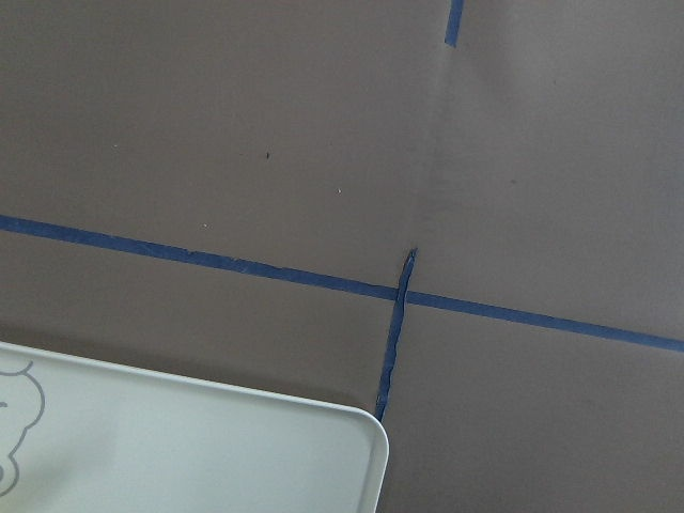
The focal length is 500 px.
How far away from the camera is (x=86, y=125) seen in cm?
34.9

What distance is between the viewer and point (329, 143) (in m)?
0.385

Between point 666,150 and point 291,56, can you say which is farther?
point 666,150

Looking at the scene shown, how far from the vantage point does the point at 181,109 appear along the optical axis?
1.187ft

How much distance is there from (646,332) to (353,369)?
27.3 cm

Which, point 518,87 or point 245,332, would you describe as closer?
point 245,332

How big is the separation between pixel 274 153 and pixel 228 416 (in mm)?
200

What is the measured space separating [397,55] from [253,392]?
0.284m

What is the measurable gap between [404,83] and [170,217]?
0.685 feet

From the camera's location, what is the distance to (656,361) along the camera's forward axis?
1.484ft

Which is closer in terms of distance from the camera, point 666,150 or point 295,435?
point 295,435

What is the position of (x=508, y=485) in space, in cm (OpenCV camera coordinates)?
(14.1, 19.3, 42.3)

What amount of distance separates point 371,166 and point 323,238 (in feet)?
0.227

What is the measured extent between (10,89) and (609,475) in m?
0.571

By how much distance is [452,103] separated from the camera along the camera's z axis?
405 millimetres

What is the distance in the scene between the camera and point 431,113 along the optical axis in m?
0.402

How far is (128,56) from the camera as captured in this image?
35.3 centimetres

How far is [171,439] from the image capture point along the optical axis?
1.191 ft

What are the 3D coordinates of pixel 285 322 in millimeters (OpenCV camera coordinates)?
(-43, 48, 381)

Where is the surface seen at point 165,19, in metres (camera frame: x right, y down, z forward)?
(-0.128, -0.173, 0.358)

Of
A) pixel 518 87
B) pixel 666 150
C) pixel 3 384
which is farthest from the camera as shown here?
pixel 666 150

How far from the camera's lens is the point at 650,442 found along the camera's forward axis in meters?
0.453

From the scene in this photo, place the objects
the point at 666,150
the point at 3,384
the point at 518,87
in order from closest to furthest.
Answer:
the point at 3,384 < the point at 518,87 < the point at 666,150
